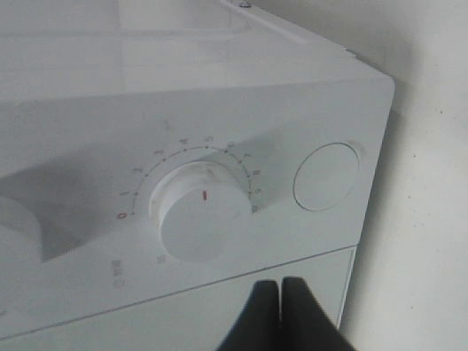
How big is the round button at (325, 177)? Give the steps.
True size ≈ 3.5 cm
Edge pixels: (298, 204), (353, 150)
Size in the image = sqrt((353 - 298)^2 + (204 - 150)^2) = 77 px
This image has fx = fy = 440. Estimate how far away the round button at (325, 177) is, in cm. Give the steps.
Depth = focal length * true size / size in the image = 440 * 3.5 / 77 = 20.0 cm
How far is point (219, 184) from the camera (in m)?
0.16
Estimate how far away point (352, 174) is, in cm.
20.8
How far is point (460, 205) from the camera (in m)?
0.19
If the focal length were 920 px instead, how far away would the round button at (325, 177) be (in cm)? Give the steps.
Depth = focal length * true size / size in the image = 920 * 3.5 / 77 = 41.8 cm
